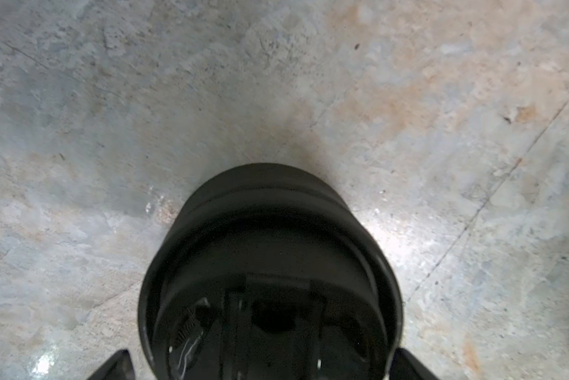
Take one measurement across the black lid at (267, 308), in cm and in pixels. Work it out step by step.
Real size ≈ 8.0 cm
Opposite edges: (160, 249), (384, 374)
Apparent size = √((384 - 160)² + (374 - 249)²) = 257 px
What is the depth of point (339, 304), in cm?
8.5
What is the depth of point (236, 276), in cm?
8.4
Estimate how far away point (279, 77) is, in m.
0.12
